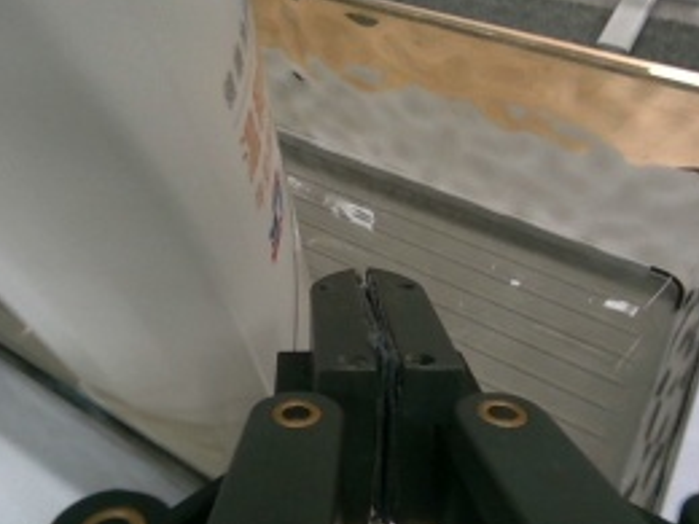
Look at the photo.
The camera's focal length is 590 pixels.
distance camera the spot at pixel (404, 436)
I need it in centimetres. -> 7.9 centimetres.
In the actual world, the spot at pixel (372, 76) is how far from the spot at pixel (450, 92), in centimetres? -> I'd say 3.0 centimetres.
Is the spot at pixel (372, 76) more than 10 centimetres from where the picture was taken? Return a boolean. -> True
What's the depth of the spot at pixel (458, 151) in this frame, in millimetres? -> It's roughly 223 millimetres from the lens.
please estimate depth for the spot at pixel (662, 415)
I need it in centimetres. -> 17.5 centimetres.
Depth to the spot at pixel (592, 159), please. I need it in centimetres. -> Maybe 19.8 centimetres.
